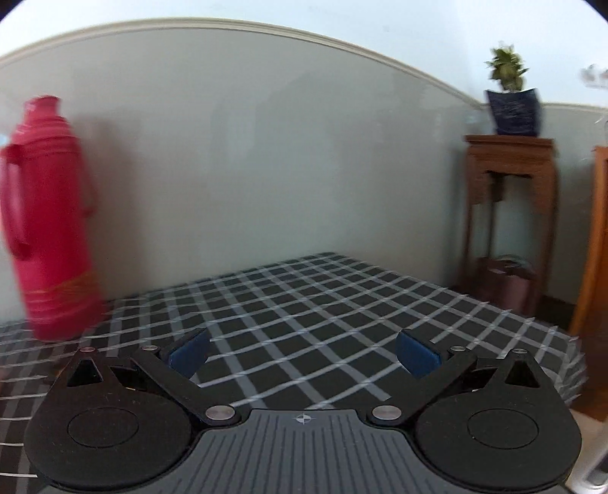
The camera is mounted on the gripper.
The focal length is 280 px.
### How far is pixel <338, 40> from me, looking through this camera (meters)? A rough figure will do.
0.56m, roughly.

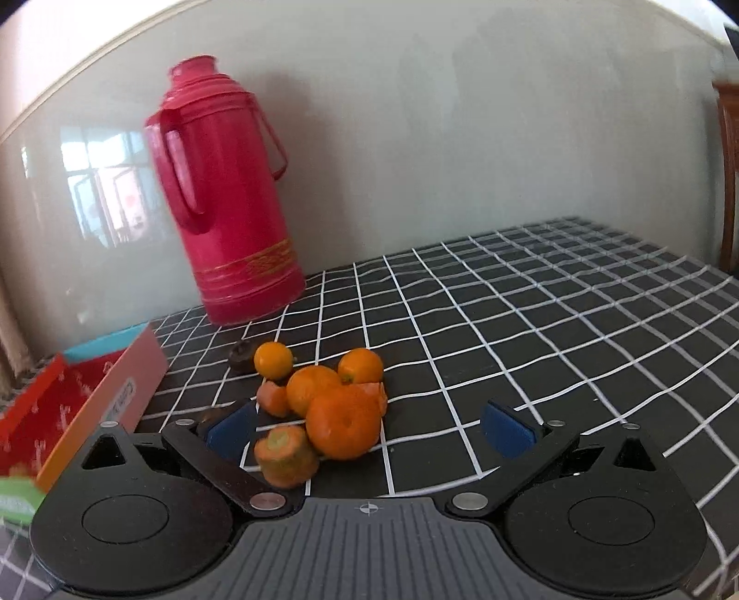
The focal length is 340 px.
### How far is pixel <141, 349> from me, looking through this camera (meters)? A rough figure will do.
0.29m, roughly.

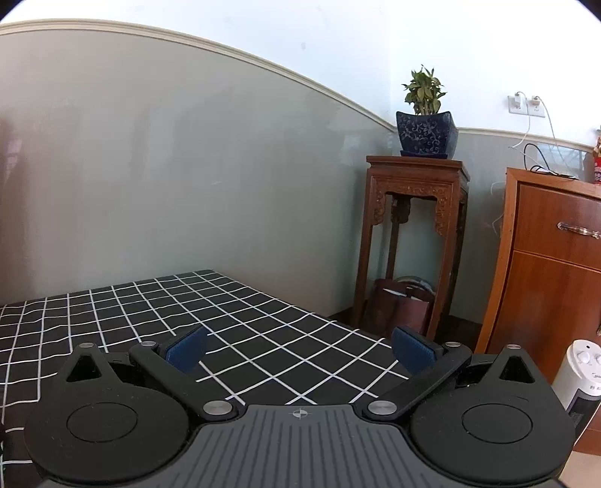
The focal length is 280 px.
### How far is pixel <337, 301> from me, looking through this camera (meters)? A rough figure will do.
1.03m, roughly.

